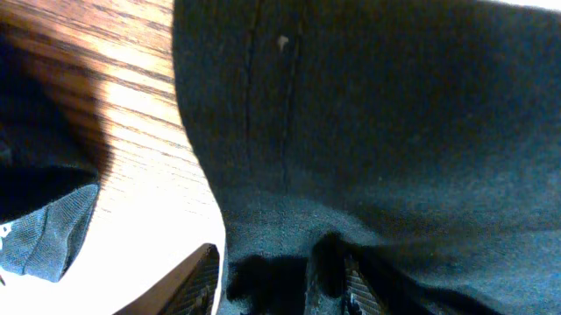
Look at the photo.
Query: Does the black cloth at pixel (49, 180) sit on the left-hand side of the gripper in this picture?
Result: yes
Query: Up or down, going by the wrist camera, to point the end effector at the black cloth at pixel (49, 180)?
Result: up
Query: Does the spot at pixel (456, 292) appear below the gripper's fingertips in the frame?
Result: yes
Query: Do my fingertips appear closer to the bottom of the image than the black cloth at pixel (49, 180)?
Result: yes
